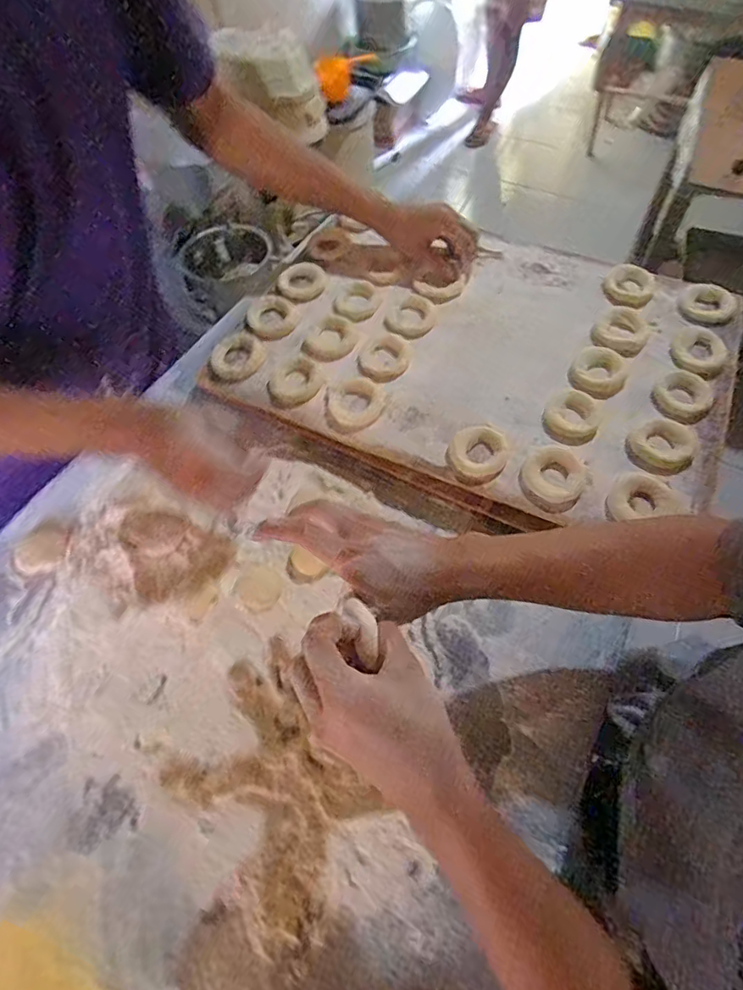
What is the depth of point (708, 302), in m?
0.697
